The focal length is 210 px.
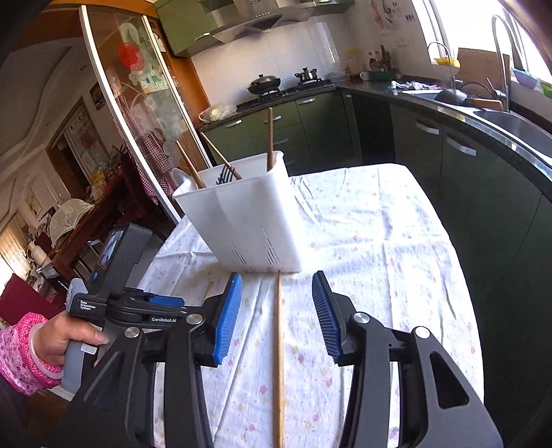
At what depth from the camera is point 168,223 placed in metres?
2.233

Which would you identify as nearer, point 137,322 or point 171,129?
point 137,322

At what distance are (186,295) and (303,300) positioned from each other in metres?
0.203

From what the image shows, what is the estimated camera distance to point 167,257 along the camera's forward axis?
0.441m

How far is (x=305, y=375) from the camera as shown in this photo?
18.5cm

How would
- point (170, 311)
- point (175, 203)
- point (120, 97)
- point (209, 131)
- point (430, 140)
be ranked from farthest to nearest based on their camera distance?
point (209, 131), point (175, 203), point (120, 97), point (430, 140), point (170, 311)

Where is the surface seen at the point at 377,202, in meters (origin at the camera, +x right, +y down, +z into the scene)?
(0.187, -0.046, 0.353)

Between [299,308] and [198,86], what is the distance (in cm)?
242.0

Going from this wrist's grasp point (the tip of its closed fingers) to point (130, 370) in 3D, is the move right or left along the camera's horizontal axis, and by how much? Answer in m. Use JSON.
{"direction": "left", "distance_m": 0.049}

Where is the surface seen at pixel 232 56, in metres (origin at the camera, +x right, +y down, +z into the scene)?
(-0.442, -1.808, 1.666)

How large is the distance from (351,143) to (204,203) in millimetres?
1879

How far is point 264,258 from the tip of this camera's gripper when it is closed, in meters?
0.163

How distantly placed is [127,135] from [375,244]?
4.002 feet

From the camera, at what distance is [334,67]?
171.9cm

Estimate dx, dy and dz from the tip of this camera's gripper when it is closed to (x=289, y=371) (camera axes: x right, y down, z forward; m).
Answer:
(0.016, 0.121, 0.065)

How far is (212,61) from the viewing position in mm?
1696

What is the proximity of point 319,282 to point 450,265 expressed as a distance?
235mm

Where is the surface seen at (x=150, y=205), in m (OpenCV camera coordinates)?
(-1.100, -0.193, 1.659)

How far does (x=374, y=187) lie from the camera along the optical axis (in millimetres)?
388

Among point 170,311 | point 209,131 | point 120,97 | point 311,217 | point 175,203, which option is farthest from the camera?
point 209,131

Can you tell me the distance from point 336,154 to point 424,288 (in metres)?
1.861

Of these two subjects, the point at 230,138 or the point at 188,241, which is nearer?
the point at 188,241

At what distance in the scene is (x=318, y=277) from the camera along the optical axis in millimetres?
110

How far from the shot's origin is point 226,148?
1830 millimetres

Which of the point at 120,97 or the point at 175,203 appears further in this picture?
the point at 175,203

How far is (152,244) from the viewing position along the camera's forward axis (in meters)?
2.033

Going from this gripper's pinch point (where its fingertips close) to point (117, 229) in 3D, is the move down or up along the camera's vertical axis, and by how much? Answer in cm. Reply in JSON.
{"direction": "up", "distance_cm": 3.4}
